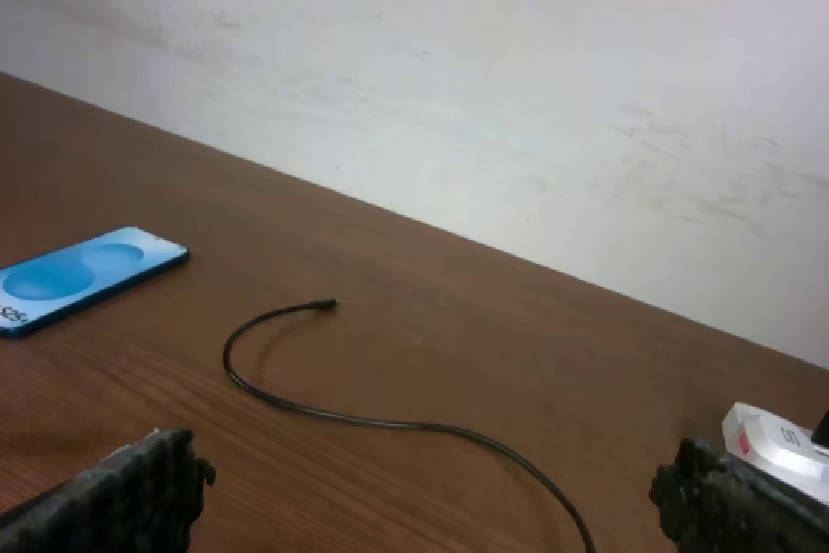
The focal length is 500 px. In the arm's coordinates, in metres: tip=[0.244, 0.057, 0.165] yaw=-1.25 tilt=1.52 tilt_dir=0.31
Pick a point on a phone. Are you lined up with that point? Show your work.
Phone: pixel (23, 297)
Where the gripper would land if lowered straight down: below the image
Error right in the image ~ -0.269 m
Error up in the image ~ 0.237 m
Image right, in the arm's axes = (cos(yaw), sin(yaw)) = (cos(-1.25), sin(-1.25)) = (0.315, -0.949)
Image up, in the arm's axes = (-sin(yaw), cos(yaw)) = (0.949, 0.315)
Move = error right * image right + error up * image up = -0.269 * (0.315, -0.949) + 0.237 * (0.949, 0.315) = (0.140, 0.330) m
Target = tip + move = (0.244, 0.057) + (0.140, 0.330) = (0.384, 0.387) m
Distance to move = sqrt(0.140**2 + 0.330**2) = 0.358 m
Lined up (within 0.02 m)? 0.358 >= 0.02, so no
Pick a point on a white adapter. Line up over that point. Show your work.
White adapter: pixel (768, 440)
Where the gripper would land if lowered straight down: below the image
Error right in the image ~ 0.252 m
Error up in the image ~ 0.174 m
Image right, in the arm's axes = (cos(yaw), sin(yaw)) = (cos(-1.25), sin(-1.25)) = (0.315, -0.949)
Image up, in the arm's axes = (-sin(yaw), cos(yaw)) = (0.949, 0.315)
Move = error right * image right + error up * image up = 0.252 * (0.315, -0.949) + 0.174 * (0.949, 0.315) = (0.245, -0.184) m
Target = tip + move = (0.244, 0.057) + (0.245, -0.184) = (0.489, -0.127) m
Distance to move = sqrt(0.245**2 + (-0.184)**2) = 0.306 m
Lined up before the move (within 0.02 m)? 0.306 >= 0.02, so no
